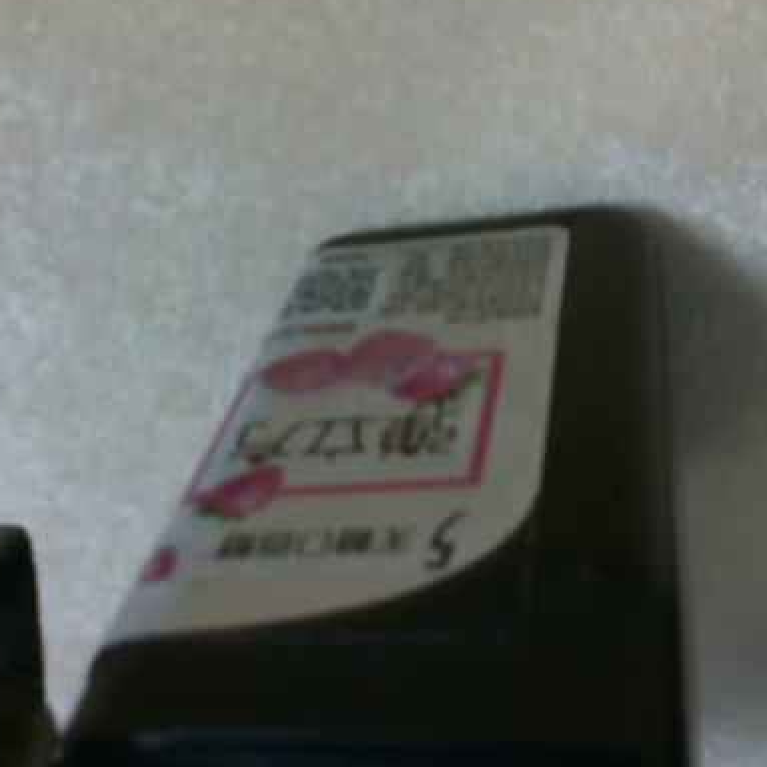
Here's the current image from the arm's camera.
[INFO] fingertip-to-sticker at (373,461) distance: 3 centimetres
